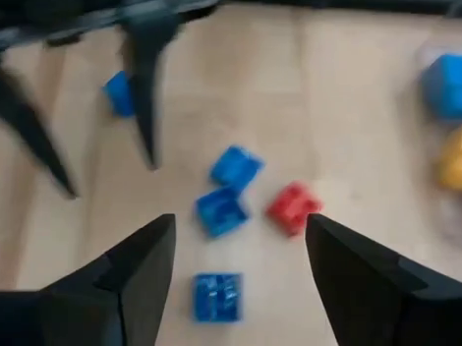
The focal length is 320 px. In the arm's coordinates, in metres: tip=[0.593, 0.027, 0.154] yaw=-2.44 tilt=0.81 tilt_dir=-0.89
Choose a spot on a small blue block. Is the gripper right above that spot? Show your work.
Small blue block: at (216, 286)
Where the gripper would land: (221, 275)
Offset right in the picture ≈ -0.004 m
Offset up in the picture ≈ -0.007 m
Picture right, in the arm's axes = (cos(yaw), sin(yaw)) = (cos(-2.44), sin(-2.44)) = (-0.764, -0.645)
Picture up, in the arm's axes = (-sin(yaw), cos(yaw)) = (0.645, -0.764)
Move = offset right * picture right + offset up * picture up = -0.004 * (-0.764, -0.645) + (-0.007) * (0.645, -0.764) = (-0.001, 0.008) m
New position = tip + move = (0.593, 0.027) + (-0.001, 0.008) = (0.592, 0.035) m
Length of the move = sqrt((-0.001)^2 + 0.008^2) = 0.008 m
Lined up (within 0.02 m)? 0.008 < 0.02, so yes
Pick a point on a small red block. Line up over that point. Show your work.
Small red block: at (295, 203)
Where the gripper would land: (221, 275)
Offset right in the picture ≈ 0.059 m
Offset up in the picture ≈ 0.054 m
Picture right, in the arm's axes = (cos(yaw), sin(yaw)) = (cos(-2.44), sin(-2.44)) = (-0.764, -0.645)
Picture up, in the arm's axes = (-sin(yaw), cos(yaw)) = (0.645, -0.764)
Move = offset right * picture right + offset up * picture up = 0.059 * (-0.764, -0.645) + 0.054 * (0.645, -0.764) = (-0.010, -0.079) m
New position = tip + move = (0.593, 0.027) + (-0.010, -0.079) = (0.583, -0.052) m
Length of the move = sqrt((-0.010)^2 + (-0.079)^2) = 0.080 m
Lined up already (within 0.02 m)? 0.080 >= 0.02, so no
